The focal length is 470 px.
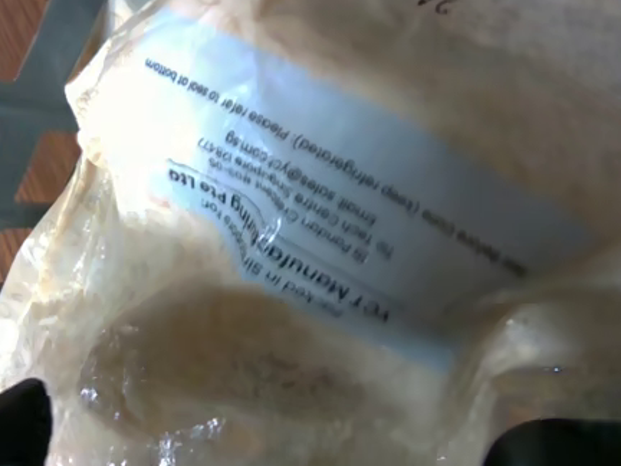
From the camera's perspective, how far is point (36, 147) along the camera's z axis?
12.0 cm

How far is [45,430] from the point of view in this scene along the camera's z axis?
0.09 metres

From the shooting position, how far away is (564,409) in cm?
7.9

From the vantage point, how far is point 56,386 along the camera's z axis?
104 millimetres

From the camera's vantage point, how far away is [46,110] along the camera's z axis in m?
0.11

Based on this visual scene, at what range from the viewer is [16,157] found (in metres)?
0.12

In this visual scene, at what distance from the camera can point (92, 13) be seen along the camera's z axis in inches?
4.12

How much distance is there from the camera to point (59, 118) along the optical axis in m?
0.12

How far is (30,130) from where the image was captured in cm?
11.3
